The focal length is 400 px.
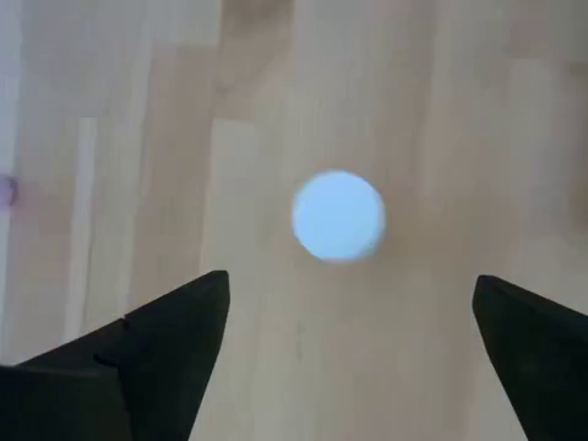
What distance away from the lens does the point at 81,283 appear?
0.287 meters

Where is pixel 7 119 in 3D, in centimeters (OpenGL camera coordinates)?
(-20.3, 7.2, -29.2)

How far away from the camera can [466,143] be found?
24.9cm

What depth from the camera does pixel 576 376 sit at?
2.62 inches

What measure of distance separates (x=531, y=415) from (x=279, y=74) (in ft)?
0.783

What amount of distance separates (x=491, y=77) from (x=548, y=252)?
0.118 m

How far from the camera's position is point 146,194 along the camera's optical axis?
0.279 metres

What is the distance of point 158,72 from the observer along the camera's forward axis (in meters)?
0.276

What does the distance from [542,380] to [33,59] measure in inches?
13.66

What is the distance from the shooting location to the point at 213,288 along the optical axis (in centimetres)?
9.5

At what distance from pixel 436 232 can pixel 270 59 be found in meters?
0.158

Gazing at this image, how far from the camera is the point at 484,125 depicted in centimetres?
24.7

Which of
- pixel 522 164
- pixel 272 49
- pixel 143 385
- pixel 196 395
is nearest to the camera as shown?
pixel 143 385

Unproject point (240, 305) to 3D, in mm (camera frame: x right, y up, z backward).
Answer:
(-36, -58, -272)

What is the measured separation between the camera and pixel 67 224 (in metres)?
0.288

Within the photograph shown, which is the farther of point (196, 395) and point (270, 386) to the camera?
point (270, 386)

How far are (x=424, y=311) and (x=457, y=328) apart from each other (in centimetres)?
2.4

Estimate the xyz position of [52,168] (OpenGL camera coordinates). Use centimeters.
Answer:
(-17.0, 3.7, -28.8)

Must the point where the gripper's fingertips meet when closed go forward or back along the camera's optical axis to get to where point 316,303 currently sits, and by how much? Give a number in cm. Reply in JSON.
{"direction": "forward", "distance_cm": 15.6}

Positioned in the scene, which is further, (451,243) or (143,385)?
(451,243)

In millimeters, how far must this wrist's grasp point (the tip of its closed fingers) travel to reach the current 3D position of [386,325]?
164

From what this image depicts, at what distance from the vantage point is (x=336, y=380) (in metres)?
0.264

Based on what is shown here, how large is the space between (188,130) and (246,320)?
0.135m

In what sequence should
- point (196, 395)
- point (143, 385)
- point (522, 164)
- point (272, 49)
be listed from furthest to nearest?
point (272, 49) > point (522, 164) > point (196, 395) > point (143, 385)

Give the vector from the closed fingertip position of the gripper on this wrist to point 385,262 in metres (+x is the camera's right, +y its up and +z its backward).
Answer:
(0.044, -0.008, -0.149)

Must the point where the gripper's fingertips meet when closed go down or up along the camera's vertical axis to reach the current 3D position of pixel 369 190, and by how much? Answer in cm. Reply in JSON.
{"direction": "up", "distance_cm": 3.5}

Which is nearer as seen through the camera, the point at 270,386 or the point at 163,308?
the point at 163,308
